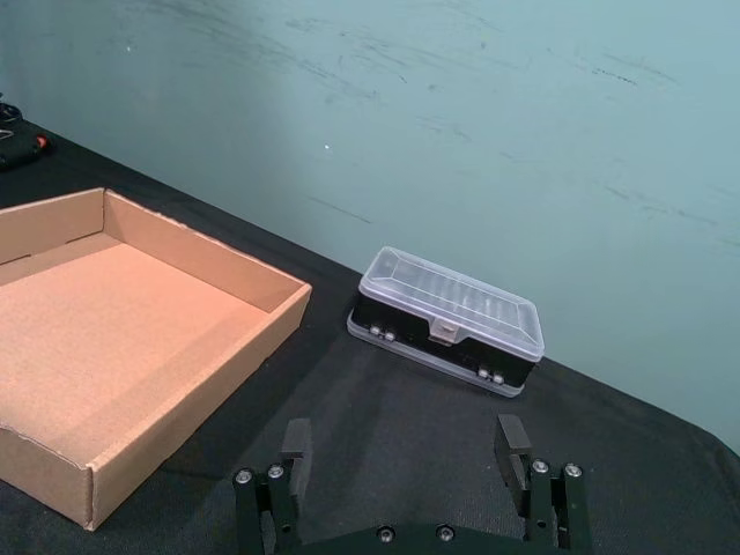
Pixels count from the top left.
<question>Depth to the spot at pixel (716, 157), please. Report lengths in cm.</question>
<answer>55.4 cm</answer>
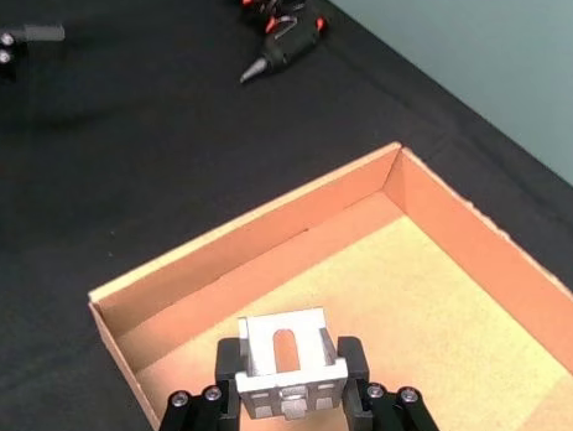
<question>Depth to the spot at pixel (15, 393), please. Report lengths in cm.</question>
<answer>21.4 cm</answer>
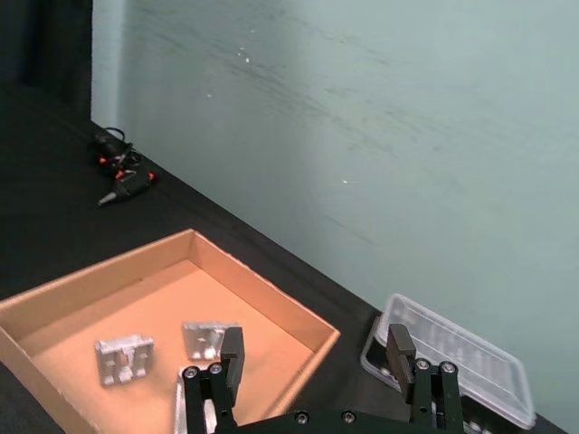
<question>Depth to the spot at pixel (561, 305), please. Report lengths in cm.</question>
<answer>58.4 cm</answer>
